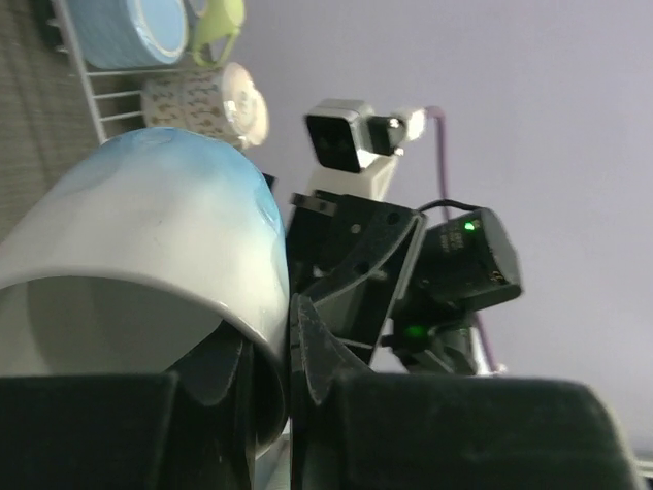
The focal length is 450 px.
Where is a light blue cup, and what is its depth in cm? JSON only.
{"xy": [131, 26], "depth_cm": 41.2}
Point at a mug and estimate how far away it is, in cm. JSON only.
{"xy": [140, 257], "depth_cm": 9.3}
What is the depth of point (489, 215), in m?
0.298
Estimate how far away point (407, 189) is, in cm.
78.7
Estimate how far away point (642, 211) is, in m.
0.677
